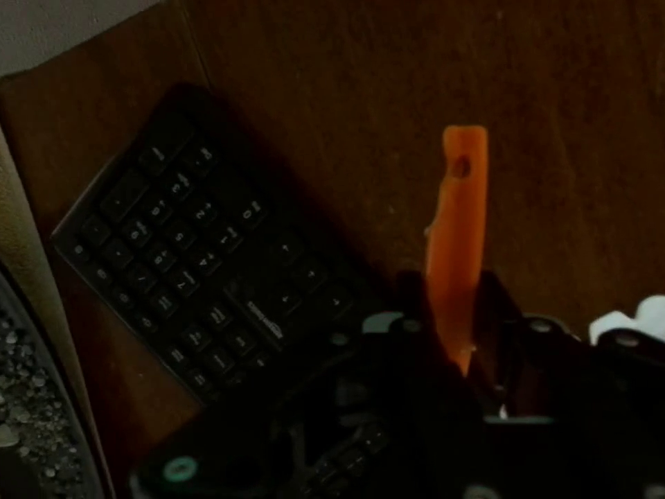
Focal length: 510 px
- Say the depth of pixel (x=456, y=96). I need it in cm. Leave out the unit.
= 24.0
- closer one? pixel (x=353, y=310) / the worktop at pixel (x=598, y=138)
= worktop at pixel (x=598, y=138)
- Please report the distance between the lens and pixel (x=222, y=53). I need it in cm. Leave out the unit.
= 27.0
